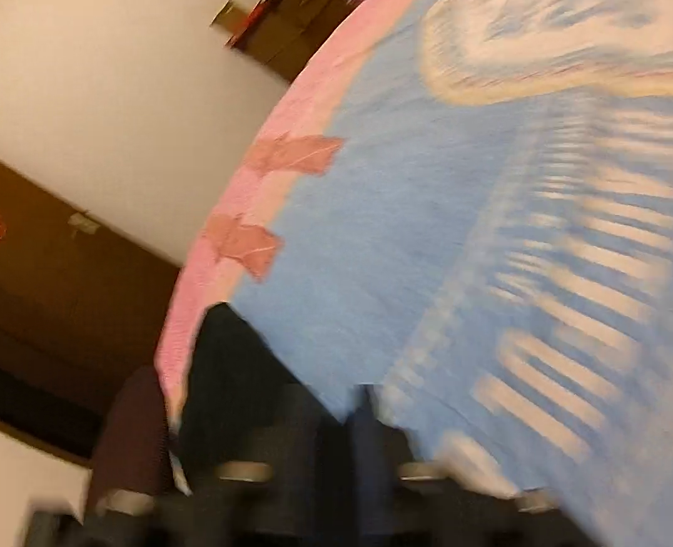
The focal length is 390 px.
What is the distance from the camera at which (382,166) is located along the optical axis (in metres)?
0.299

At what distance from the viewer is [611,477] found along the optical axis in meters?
0.090

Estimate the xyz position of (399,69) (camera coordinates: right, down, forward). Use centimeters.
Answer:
(6.6, -20.9, 35.1)

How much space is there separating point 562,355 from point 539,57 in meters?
0.209

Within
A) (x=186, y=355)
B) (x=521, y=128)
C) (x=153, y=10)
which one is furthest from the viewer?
(x=153, y=10)

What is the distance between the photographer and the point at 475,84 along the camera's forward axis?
25.4 centimetres

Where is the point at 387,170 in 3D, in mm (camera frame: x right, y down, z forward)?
(40, -80, 291)

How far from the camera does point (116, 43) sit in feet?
5.237

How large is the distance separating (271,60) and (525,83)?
6.660 ft

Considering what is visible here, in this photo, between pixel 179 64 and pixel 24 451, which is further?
pixel 179 64

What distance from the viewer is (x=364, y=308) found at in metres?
0.237

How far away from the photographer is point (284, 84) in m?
2.089

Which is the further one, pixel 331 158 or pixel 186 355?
pixel 186 355

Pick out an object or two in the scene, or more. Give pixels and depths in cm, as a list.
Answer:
- bedspread (511, 179): 19.1 cm
- brown door (11, 254): 146.0 cm

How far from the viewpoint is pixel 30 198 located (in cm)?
147.7

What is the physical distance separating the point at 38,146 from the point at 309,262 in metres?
2.111

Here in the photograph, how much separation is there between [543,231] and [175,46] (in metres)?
2.268

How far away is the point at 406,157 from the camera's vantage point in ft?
0.917
